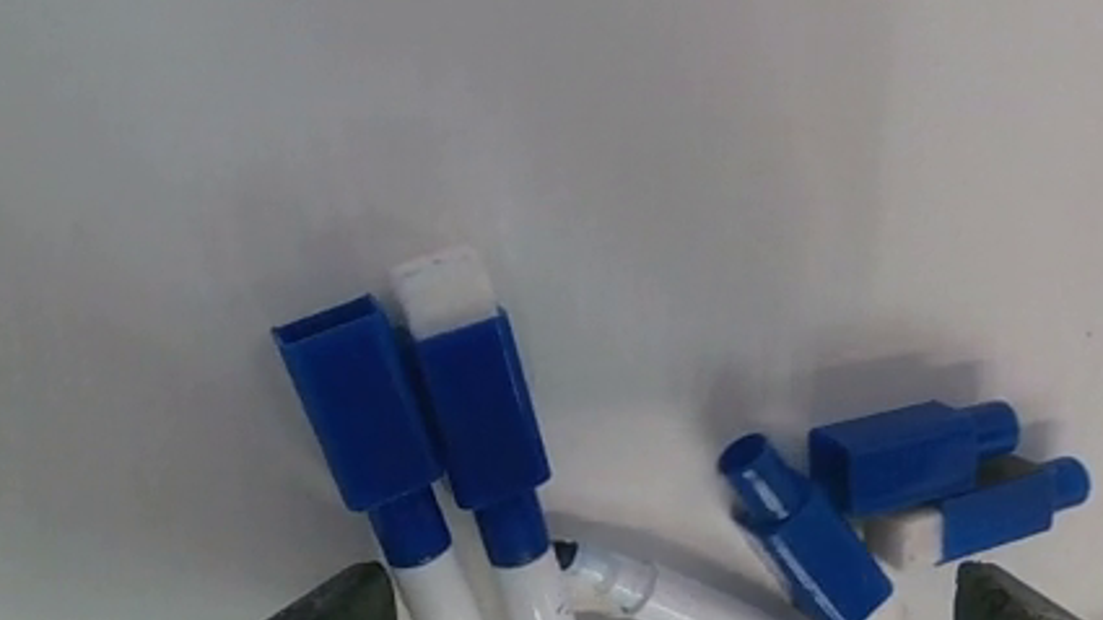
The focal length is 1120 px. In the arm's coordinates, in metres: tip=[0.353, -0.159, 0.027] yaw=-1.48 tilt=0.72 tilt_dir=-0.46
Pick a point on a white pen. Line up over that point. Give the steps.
White pen: at (447, 299)
Going straight down, the gripper lands at: (637, 555)
Error right in the picture ≈ -0.027 m
Error up in the picture ≈ 0.039 m
Picture right, in the arm's axes = (cos(yaw), sin(yaw)) = (cos(-1.48), sin(-1.48)) = (0.091, -0.996)
Picture up, in the arm's axes = (-sin(yaw), cos(yaw)) = (0.996, 0.091)
Move = error right · picture right + error up · picture up = -0.027 · (0.091, -0.996) + 0.039 · (0.996, 0.091) = (0.036, 0.030) m
New position = tip + move = (0.353, -0.159) + (0.036, 0.030) = (0.389, -0.129) m
Distance to move = √(0.036² + 0.030²) = 0.047 m
Lined up already (within 0.02 m)? 0.047 ≥ 0.02, so no
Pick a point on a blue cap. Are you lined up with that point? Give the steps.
Blue cap: at (338, 343)
Going straight down, the gripper lands at: (637, 555)
Error right in the picture ≈ -0.040 m
Error up in the picture ≈ 0.035 m
Picture right, in the arm's axes = (cos(yaw), sin(yaw)) = (cos(-1.48), sin(-1.48)) = (0.091, -0.996)
Picture up, in the arm's axes = (-sin(yaw), cos(yaw)) = (0.996, 0.091)
Move = error right · picture right + error up · picture up = -0.040 · (0.091, -0.996) + 0.035 · (0.996, 0.091) = (0.031, 0.043) m
New position = tip + move = (0.353, -0.159) + (0.031, 0.043) = (0.384, -0.116) m
Distance to move = √(0.031² + 0.043²) = 0.053 m
Lined up (within 0.02 m)? 0.053 ≥ 0.02, so no
